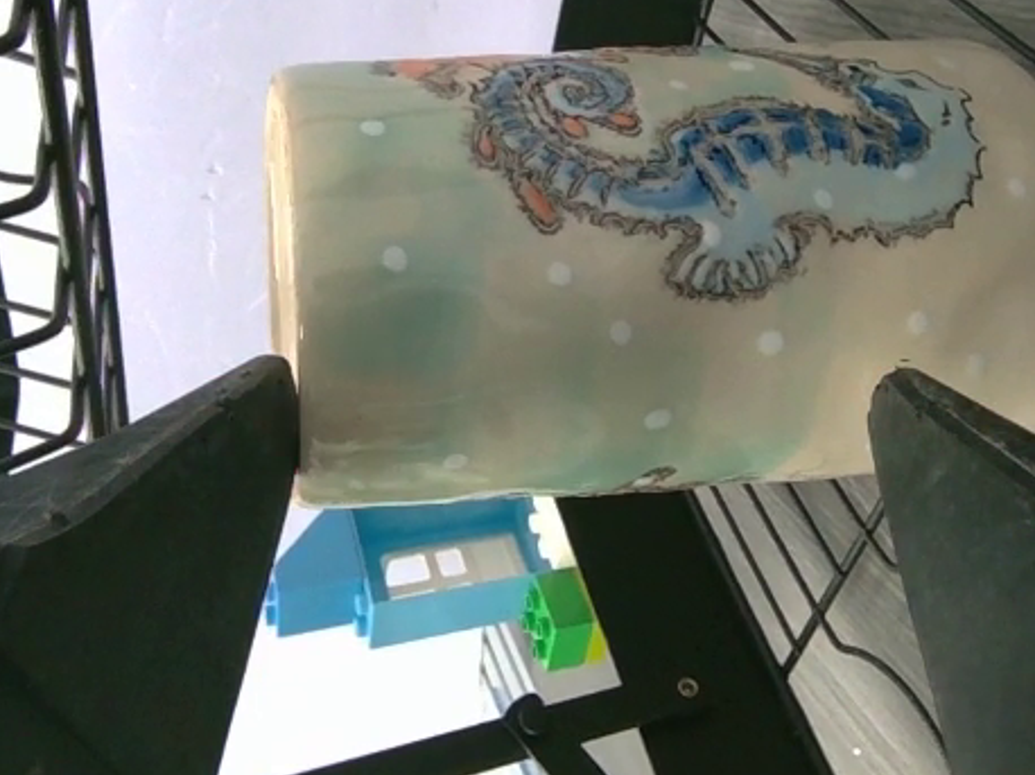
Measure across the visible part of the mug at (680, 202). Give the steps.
Physical size ≈ 7.4 cm
Edges: (673, 48), (695, 484)
Size in pixels = √((695 − 673)² + (484 − 48)²) = 437 px
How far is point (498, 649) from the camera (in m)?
0.68
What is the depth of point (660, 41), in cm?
31.5
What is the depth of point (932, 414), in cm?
12.3
